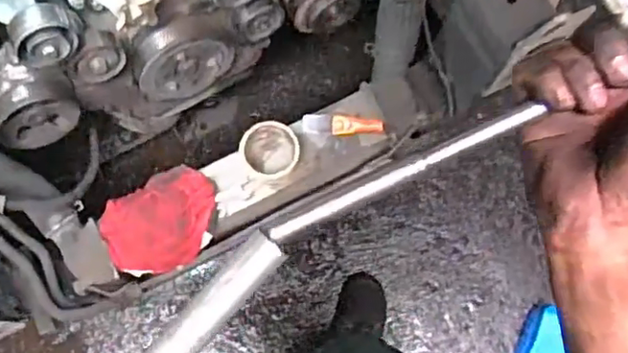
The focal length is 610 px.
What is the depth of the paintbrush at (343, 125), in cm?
97.0
